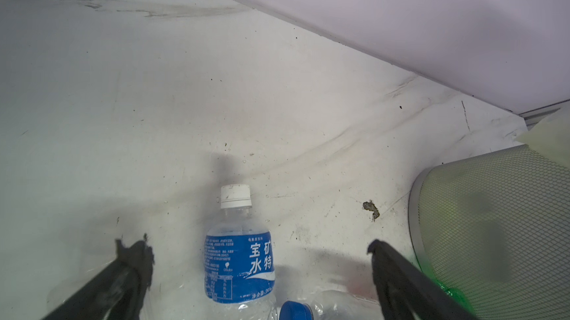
remaining stroke from the gripper tips to the bottle located at column 239, row 248: 6 cm.
the bottle located at column 239, row 248 horizontal side vs hand: Left.
